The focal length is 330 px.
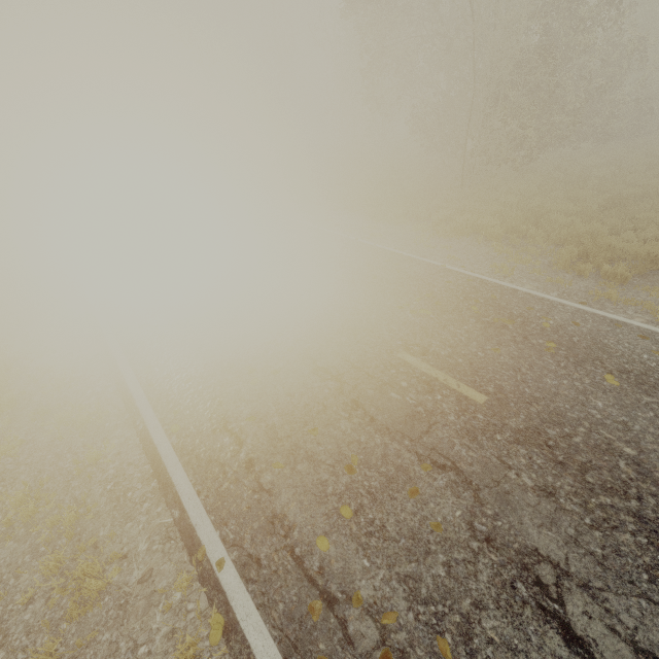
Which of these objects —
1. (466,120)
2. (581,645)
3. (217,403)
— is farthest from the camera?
(466,120)

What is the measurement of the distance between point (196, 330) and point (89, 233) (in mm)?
7769

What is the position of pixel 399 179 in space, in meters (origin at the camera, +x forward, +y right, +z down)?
(16.58, 3.50, -7.54)

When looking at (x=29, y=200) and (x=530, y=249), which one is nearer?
(x=530, y=249)

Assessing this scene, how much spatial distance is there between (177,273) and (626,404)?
9861 millimetres

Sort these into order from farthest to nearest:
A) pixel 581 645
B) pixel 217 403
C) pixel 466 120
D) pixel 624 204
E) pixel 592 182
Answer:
pixel 466 120, pixel 592 182, pixel 624 204, pixel 217 403, pixel 581 645

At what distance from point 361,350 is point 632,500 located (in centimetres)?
370

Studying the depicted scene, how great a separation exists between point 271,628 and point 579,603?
8.53 feet

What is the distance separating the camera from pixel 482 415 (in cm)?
435

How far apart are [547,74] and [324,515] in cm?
1633

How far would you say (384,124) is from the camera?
26.3m

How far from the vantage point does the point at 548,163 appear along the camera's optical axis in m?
16.8

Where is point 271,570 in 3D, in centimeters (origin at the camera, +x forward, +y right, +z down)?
(320, -56, 234)

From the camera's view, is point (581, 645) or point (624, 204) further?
point (624, 204)

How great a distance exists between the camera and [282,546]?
336 centimetres

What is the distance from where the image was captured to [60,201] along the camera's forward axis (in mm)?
20406

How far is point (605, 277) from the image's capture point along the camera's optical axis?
24.6 feet

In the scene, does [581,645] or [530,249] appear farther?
[530,249]

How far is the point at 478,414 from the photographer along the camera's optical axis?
4.37m

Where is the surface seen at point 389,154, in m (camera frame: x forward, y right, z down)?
(23.56, 4.31, -12.48)

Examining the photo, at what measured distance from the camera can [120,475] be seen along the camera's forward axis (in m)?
4.40

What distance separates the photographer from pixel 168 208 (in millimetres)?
15867
